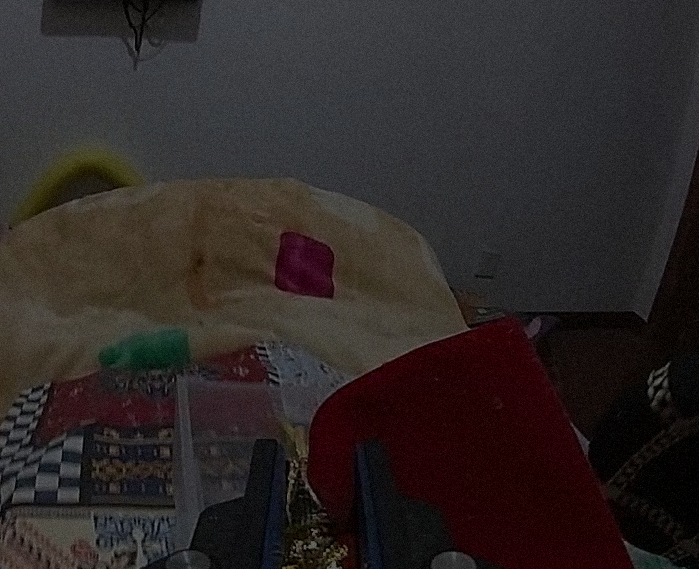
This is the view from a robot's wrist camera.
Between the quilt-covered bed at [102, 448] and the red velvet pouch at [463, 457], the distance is 12.1 inches.
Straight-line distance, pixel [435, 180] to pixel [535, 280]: 23.2 inches.
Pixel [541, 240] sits 76.3 inches from the camera.
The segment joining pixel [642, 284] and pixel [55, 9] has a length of 92.2 inches.
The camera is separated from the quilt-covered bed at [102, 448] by 13.7 inches.
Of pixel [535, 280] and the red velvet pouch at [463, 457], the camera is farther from pixel [535, 280].
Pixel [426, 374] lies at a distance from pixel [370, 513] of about 1.7 inches.
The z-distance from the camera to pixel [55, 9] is 45.9 inches.
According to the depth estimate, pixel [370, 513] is 3.5 inches from the camera.
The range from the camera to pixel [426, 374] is 5.0 inches.
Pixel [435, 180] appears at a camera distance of 67.3 inches.
